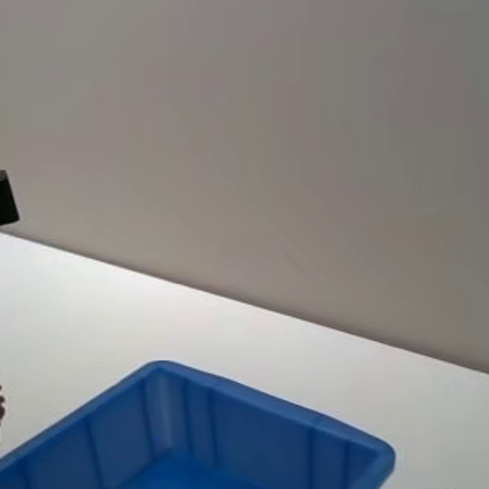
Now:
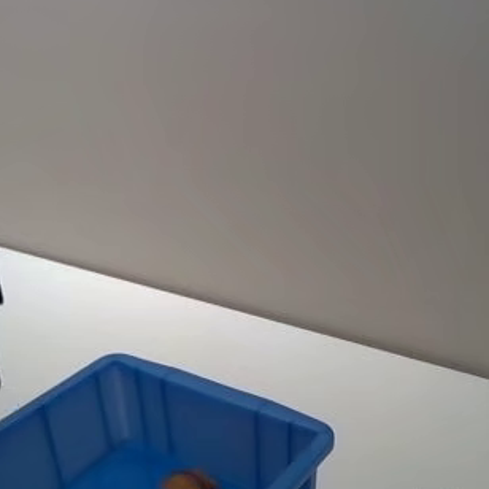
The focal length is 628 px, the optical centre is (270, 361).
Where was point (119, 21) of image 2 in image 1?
[166, 12]
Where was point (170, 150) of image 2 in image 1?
[215, 146]
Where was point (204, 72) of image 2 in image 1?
[252, 65]
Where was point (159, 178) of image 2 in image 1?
[203, 175]
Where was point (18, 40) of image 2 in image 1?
[61, 33]
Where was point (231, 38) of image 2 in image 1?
[282, 30]
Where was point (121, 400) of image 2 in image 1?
[166, 409]
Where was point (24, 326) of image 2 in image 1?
[64, 326]
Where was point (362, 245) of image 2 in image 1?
[416, 247]
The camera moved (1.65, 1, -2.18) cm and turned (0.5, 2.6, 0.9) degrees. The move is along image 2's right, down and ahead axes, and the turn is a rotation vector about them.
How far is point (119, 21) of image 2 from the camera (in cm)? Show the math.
In image 1: (166, 12)
Lens distortion: small
With the camera's turn undone = (166, 12) rotated by (-0.5, -2.6, -0.9) degrees = (132, 18)
Shift in x = 132 − 119 = 13 px
Pixels from centre = 132 − 270 = -138 px
Depth = (focal length × move right − pixels from centre × move ahead) / shift = (628 × 1.65 − (-138) × (-2.18)) / 13 = (1036.2 − 300.84) / 13 = 735.36 / 13 = 56.6 cm
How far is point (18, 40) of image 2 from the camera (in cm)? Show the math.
In image 1: (61, 33)
Lens distortion: small
With the camera's turn undone = (61, 33) rotated by (-0.5, -2.6, -0.9) degrees = (25, 38)
Shift in x = 25 − 18 = 7 px, too small to triangulate
Depth by eye ≈ 63.8 cm
